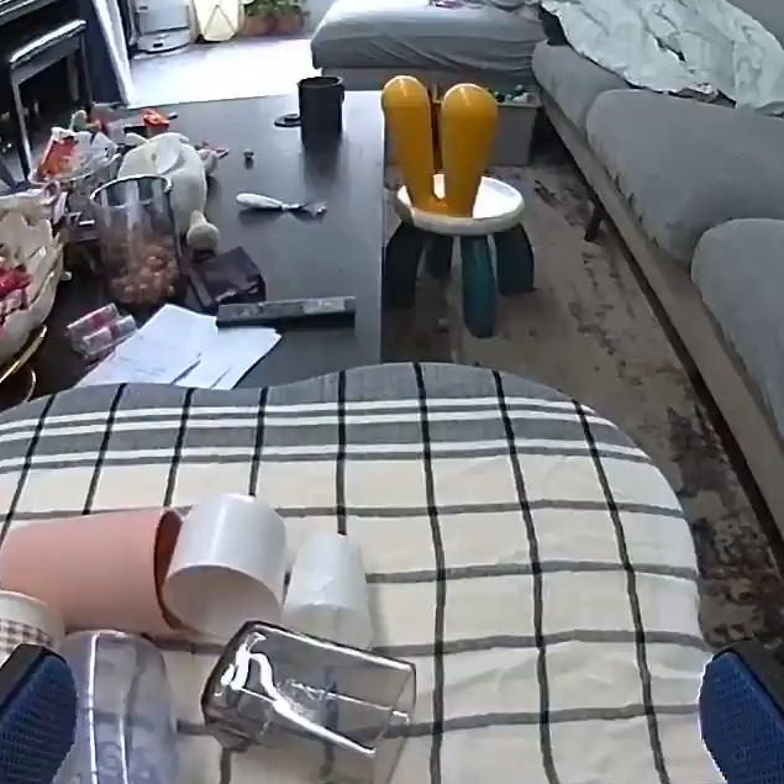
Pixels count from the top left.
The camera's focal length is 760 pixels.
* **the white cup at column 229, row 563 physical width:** 6.4 centimeters
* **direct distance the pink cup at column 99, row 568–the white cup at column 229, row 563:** 7.6 centimeters
